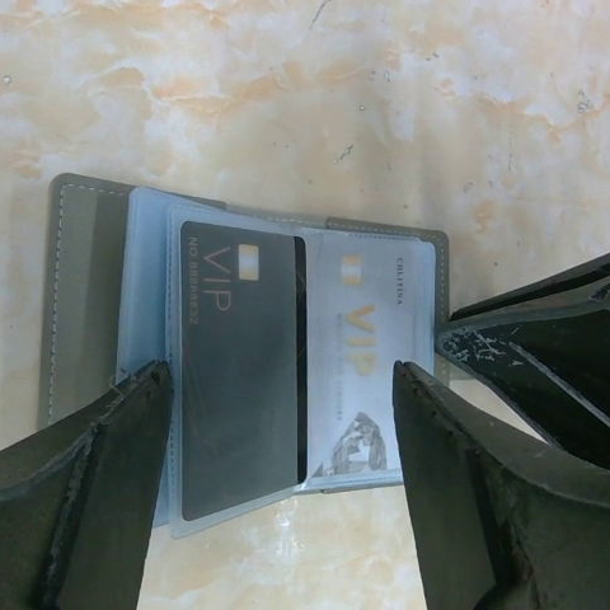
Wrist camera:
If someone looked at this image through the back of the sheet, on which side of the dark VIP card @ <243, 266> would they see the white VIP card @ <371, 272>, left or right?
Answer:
Left.
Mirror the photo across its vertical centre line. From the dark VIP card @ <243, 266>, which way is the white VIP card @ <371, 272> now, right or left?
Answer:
Left.
